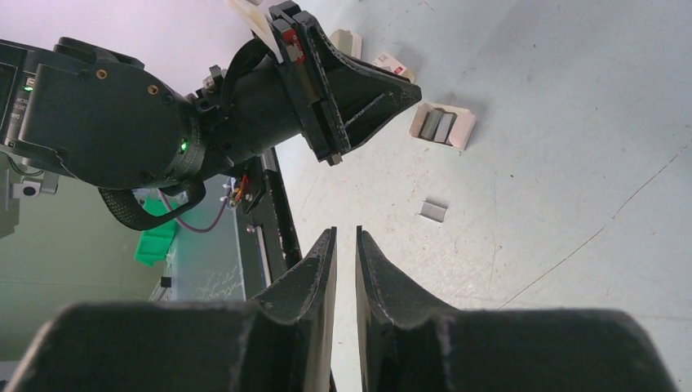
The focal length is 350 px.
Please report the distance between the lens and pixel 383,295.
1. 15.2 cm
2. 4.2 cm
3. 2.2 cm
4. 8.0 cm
4
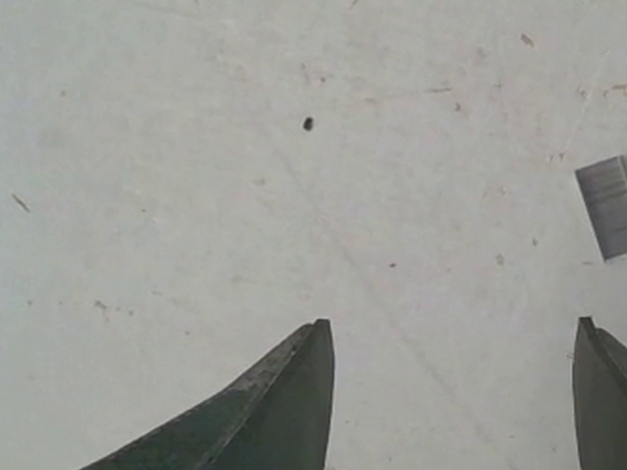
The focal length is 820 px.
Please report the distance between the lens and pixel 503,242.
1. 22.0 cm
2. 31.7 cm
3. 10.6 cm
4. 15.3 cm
1
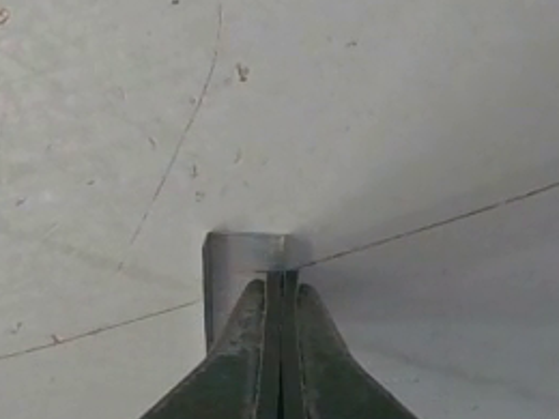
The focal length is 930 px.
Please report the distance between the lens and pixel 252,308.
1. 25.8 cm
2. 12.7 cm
2
